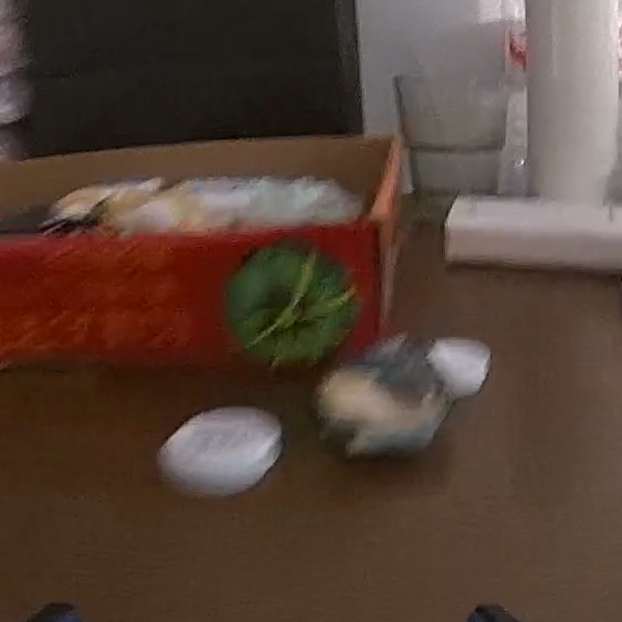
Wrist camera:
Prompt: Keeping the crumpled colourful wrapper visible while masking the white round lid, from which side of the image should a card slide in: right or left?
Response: Left

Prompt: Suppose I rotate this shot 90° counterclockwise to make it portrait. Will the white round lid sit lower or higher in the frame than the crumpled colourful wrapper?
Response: Lower

